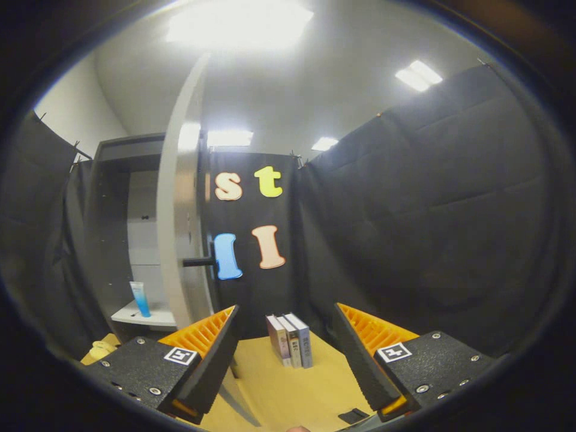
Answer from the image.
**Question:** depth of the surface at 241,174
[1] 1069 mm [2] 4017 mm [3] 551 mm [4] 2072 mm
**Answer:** [1]

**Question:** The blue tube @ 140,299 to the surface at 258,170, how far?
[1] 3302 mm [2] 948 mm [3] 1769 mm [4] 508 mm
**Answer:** [2]

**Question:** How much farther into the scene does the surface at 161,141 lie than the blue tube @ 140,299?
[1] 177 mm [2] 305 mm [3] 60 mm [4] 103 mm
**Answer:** [3]

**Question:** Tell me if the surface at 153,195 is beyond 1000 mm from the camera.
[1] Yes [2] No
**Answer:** [2]

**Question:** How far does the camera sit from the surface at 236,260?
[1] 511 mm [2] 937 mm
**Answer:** [2]

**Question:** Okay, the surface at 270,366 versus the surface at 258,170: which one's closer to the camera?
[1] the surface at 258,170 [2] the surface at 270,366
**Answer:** [2]

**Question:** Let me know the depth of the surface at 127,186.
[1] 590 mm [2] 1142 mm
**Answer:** [1]

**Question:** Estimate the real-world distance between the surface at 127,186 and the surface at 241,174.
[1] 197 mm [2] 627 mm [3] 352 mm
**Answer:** [2]

